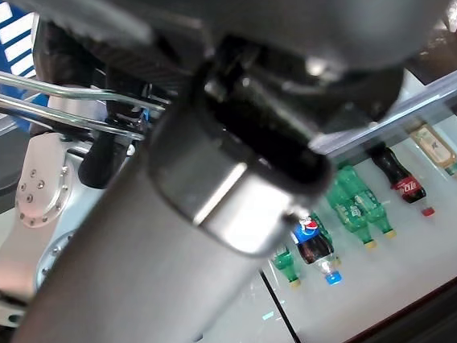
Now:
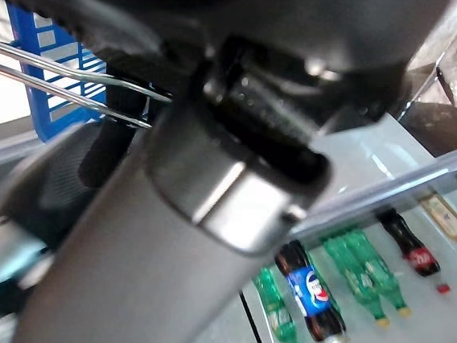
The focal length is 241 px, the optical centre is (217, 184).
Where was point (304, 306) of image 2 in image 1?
[296, 236]
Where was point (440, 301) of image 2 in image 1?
[424, 223]
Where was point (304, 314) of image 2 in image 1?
[296, 242]
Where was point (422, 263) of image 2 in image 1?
[409, 191]
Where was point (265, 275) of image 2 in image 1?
hidden
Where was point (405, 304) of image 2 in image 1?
[391, 228]
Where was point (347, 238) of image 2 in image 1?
[338, 175]
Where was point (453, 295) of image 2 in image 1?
[437, 217]
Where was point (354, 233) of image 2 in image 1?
[345, 170]
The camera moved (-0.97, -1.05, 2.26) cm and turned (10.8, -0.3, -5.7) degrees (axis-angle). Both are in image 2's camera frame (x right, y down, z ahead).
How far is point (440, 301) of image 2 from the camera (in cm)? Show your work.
In image 1: (424, 223)
Lens distortion: small
Without the rotation = (424, 223) rotated by (-10.8, 0.3, 5.7) degrees = (431, 294)
Shift in x = 431 − 440 = -9 px, too small to triangulate
Depth by eye ≈ 61.3 cm
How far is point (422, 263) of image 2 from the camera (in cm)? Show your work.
In image 1: (409, 191)
Lens distortion: small
Without the rotation = (409, 191) rotated by (-10.8, 0.3, 5.7) degrees = (413, 257)
Shift in x = 413 − 422 = -9 px, too small to triangulate
Depth by eye ≈ 63.9 cm
